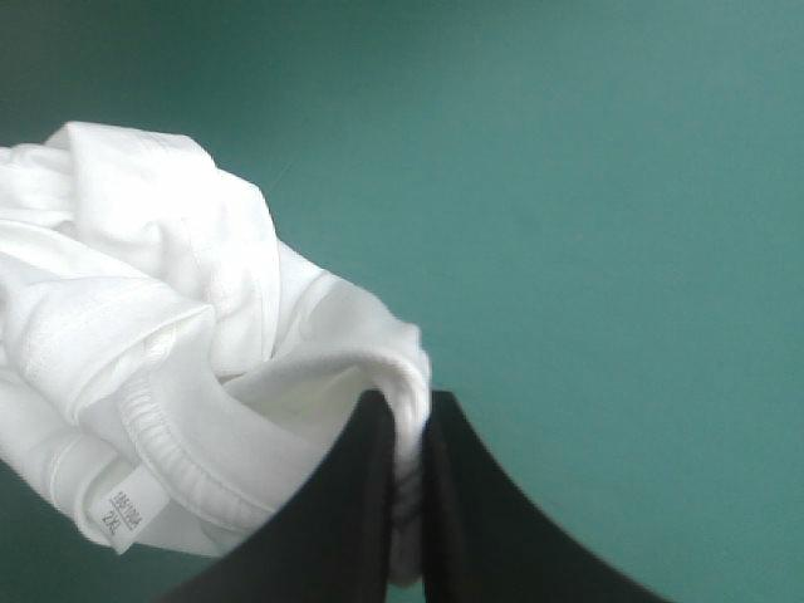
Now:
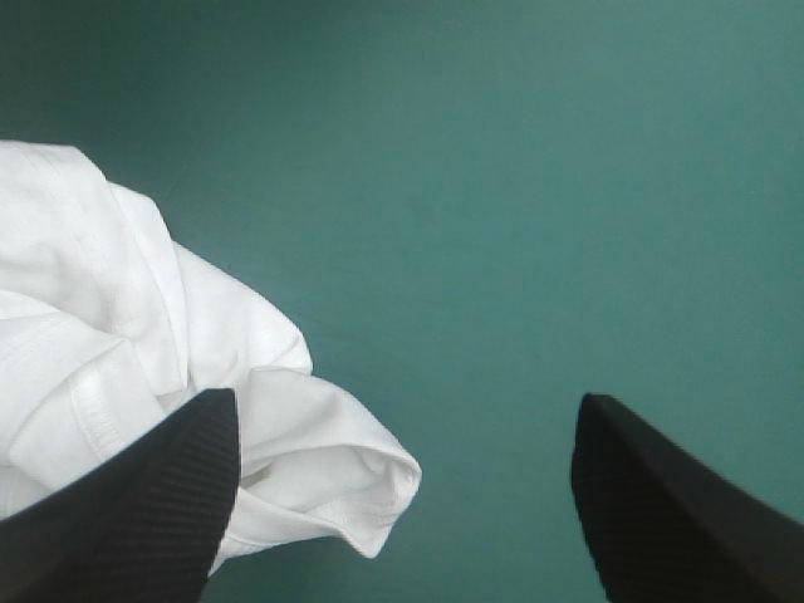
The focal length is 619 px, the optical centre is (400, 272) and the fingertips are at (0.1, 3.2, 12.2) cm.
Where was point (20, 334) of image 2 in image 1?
[107, 291]
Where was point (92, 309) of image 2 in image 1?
[189, 285]
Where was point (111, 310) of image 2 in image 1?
[207, 288]
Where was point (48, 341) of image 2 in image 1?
[133, 300]
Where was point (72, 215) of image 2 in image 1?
[180, 197]
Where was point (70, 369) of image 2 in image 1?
[150, 329]
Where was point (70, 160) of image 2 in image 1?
[183, 146]
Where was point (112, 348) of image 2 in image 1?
[195, 314]
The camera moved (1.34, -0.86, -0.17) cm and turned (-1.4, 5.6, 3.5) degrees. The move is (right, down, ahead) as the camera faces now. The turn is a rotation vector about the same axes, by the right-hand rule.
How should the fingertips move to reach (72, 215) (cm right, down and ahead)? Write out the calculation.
In image 1: (180, 197)
Lens distortion: small
Without the rotation = (180, 197) rotated by (1.4, -5.6, -3.5) degrees = (103, 194)
Shift in x = 103 - 72 = 31 px
Pixels from centre = 103 - 400 = -297 px
Depth = (focal length · move right - pixels from centre · move ahead) / shift = (619 · 1.34 - (-297) · (-0.17)) / 31 = (829.46 - 50.49) / 31 = 778.97 / 31 = 25.1 cm
Right of the camera = (x - centre x) · depth / focal length = (72 - 400) · 25.1 / 619 = -13.3 cm
Down from the camera = (y - centre y) · depth / focal length = (215 - 272) · 25.1 / 619 = -2.3 cm
Offset = (right, down, depth) - fingertips = (-13.3, -2.3, 25.1) - (0.1, 3.2, 12.2) = (-13.4, -5.5, 12.9) cm
If I closed now, would that point be between the fingertips? no
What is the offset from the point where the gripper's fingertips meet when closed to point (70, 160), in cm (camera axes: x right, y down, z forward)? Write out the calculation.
In image 1: (183, 146)
Lens distortion: small, but the point shifts too little to triangulate reliably
Estimated depth ≈ 26.8 cm
Right of the camera ≈ -14.1 cm
Down from the camera ≈ -4.8 cm
Offset = (right, down, depth) - fingertips = (-14.1, -4.8, 26.8) - (0.1, 3.2, 12.2) = (-14.2, -8.0, 14.6) cm
If I closed now, would that point be between the fingertips? no
